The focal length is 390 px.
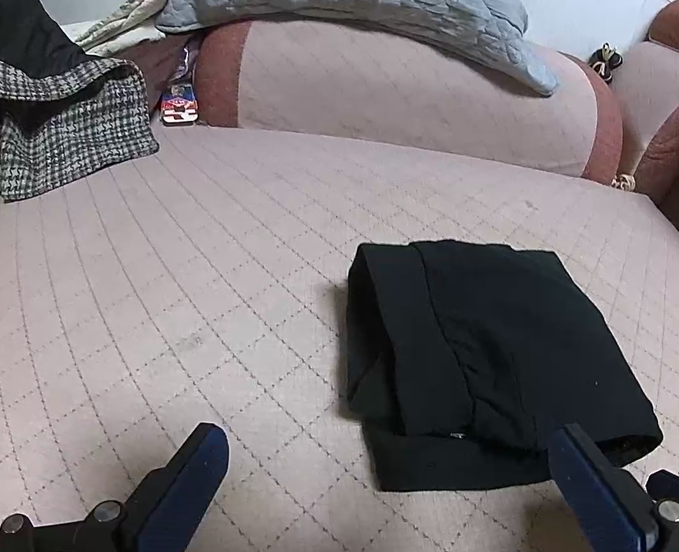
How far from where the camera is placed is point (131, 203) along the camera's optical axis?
38.4 centimetres

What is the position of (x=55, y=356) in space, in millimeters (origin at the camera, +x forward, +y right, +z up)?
(227, -210, -51)

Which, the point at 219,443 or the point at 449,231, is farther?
the point at 449,231

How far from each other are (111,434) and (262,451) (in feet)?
0.31

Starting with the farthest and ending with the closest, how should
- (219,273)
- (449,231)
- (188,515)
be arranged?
(449,231), (219,273), (188,515)

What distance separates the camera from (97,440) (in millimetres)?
187

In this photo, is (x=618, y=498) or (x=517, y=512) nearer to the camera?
(x=618, y=498)

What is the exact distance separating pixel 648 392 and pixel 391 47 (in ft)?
1.93

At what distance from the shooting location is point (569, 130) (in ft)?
1.91

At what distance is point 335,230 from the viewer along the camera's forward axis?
37.5 cm

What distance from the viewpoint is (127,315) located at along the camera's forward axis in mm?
267

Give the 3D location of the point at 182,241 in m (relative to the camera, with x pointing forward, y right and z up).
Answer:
(0.340, -0.145, 0.034)

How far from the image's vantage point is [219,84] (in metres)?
0.58

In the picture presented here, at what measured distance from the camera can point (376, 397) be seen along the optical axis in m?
0.21

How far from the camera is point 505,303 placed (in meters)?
0.24

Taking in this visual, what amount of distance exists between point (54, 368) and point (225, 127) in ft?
1.62

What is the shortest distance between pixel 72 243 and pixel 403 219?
0.34m

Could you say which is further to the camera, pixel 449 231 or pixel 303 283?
pixel 449 231

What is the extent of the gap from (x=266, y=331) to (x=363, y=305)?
0.07m

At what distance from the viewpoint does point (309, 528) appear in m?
0.17

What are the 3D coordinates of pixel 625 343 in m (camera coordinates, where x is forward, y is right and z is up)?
(0.293, 0.267, -0.058)

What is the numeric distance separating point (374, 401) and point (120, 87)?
1.840ft

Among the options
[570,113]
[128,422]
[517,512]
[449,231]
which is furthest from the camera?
[570,113]
